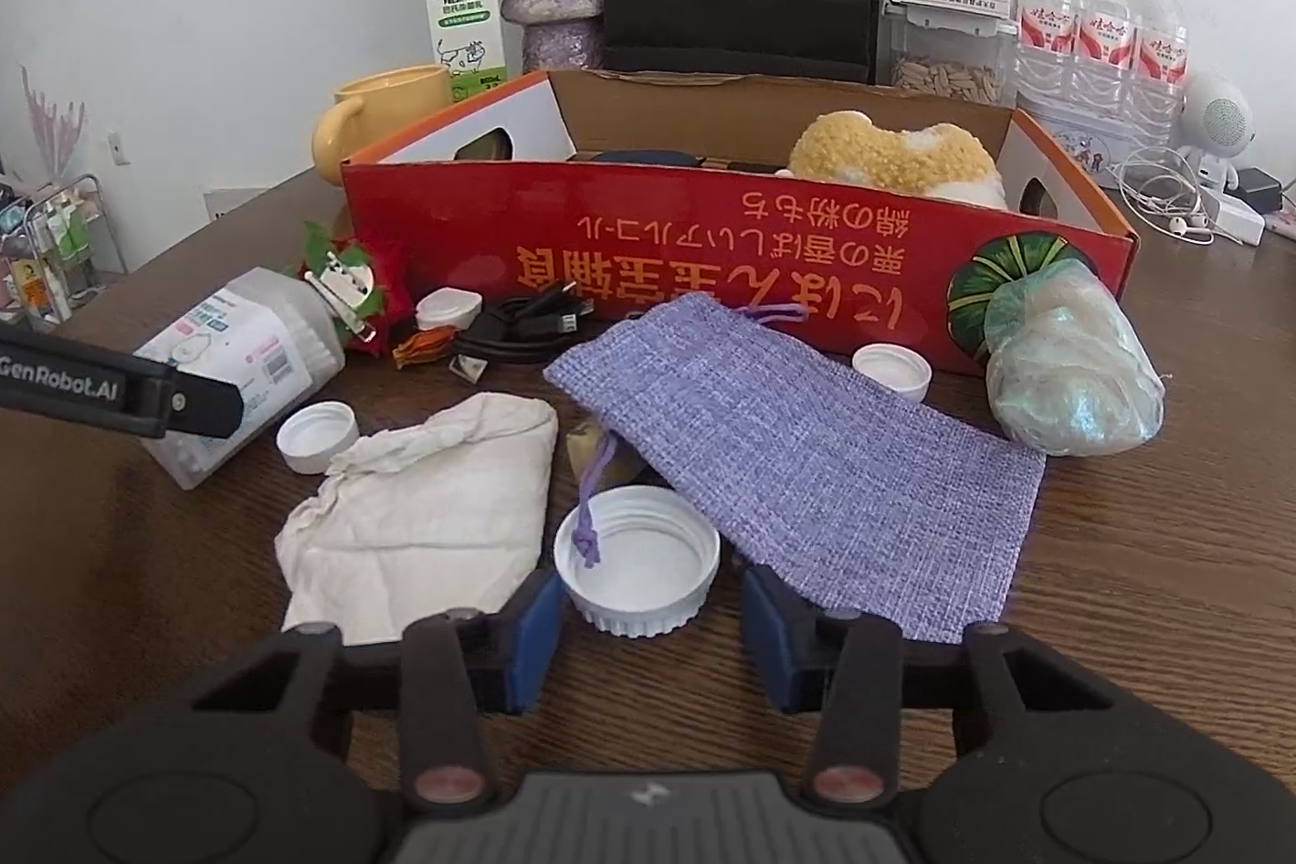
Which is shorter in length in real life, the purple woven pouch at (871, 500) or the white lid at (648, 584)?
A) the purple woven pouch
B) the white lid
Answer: B) the white lid
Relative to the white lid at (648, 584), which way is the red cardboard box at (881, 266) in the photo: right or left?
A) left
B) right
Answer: B) right
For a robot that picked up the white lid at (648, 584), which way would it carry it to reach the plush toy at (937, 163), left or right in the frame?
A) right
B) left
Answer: A) right
